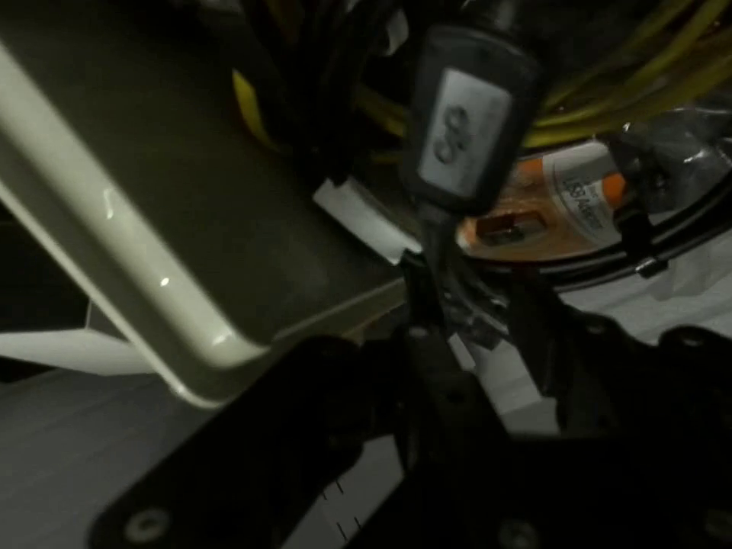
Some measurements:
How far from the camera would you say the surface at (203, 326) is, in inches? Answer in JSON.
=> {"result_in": 4.9}
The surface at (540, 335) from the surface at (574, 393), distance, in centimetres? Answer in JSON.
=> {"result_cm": 3.0}
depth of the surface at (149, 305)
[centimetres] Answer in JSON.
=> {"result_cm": 12.2}
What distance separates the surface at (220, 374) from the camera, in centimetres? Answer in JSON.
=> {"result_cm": 13.0}
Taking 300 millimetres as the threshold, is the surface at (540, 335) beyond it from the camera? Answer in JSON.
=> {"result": false}
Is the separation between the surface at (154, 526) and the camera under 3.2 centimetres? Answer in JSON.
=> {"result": false}
